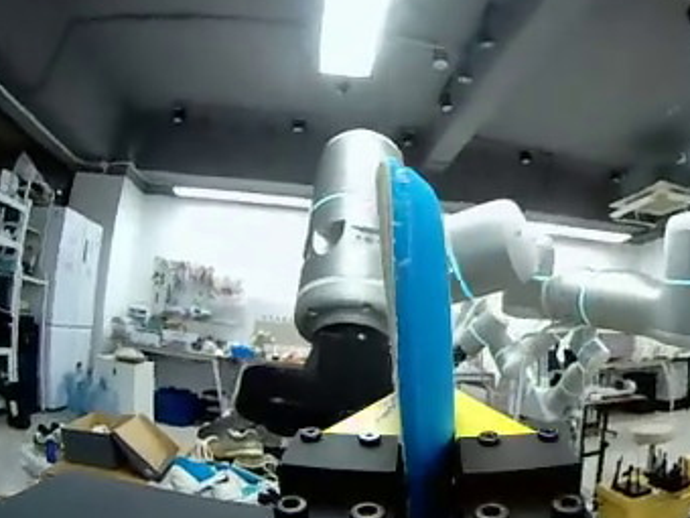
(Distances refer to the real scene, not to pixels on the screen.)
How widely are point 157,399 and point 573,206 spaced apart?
5.23 m

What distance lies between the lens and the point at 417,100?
3894mm

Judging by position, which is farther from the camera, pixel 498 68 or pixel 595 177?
pixel 595 177

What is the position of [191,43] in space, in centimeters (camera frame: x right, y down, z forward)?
(-147.2, -187.8, 336.8)

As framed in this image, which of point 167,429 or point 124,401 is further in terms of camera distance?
point 167,429

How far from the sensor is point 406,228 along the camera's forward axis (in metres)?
0.09

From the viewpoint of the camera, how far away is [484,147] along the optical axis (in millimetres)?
4772

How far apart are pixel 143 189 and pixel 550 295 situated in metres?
5.33

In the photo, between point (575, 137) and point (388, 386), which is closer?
point (388, 386)

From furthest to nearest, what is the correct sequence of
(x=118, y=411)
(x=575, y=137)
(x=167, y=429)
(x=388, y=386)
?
(x=575, y=137) → (x=167, y=429) → (x=118, y=411) → (x=388, y=386)

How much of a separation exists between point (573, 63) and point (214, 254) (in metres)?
4.28

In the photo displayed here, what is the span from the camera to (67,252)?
11.638ft

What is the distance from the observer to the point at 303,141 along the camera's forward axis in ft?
15.63

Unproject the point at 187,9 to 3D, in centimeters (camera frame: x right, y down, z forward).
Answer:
(-139.2, -197.3, 292.7)

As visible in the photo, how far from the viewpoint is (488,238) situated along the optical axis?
444 millimetres

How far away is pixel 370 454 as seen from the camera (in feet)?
0.27

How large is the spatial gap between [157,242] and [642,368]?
6472 millimetres

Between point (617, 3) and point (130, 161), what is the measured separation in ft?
16.93

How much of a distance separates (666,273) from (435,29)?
120.05 inches

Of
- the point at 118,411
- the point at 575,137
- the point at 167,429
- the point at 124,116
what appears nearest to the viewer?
the point at 118,411

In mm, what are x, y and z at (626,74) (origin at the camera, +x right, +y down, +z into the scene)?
(2396, -1636, 2908)

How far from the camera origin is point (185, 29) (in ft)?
10.41

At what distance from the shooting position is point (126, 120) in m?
4.70
